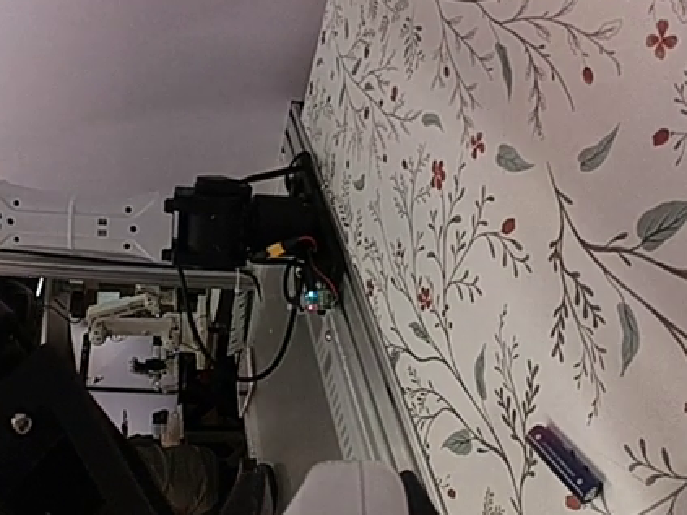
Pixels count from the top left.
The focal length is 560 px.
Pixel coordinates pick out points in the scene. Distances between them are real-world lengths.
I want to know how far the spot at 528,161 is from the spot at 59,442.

about 22.4cm

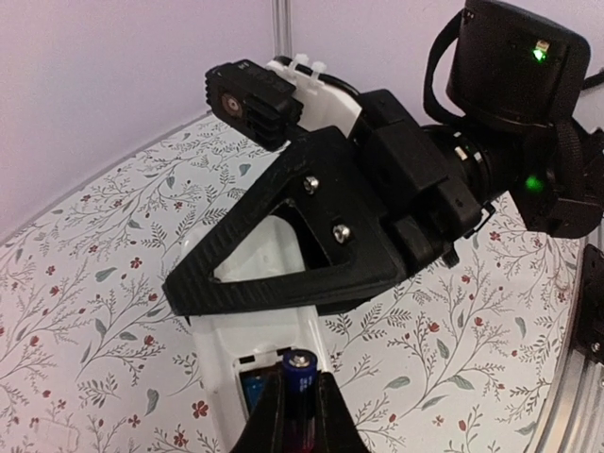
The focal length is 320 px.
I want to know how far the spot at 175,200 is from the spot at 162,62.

about 28.3cm

